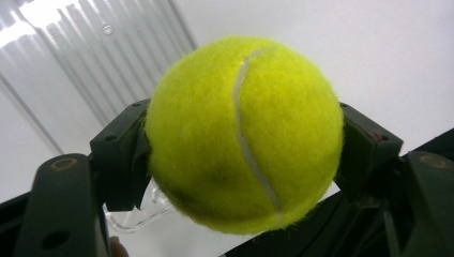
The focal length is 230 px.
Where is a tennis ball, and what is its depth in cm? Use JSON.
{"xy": [243, 123], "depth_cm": 6.4}
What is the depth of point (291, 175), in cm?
6.7
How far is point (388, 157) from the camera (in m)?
0.075
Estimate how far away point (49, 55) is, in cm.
17.8
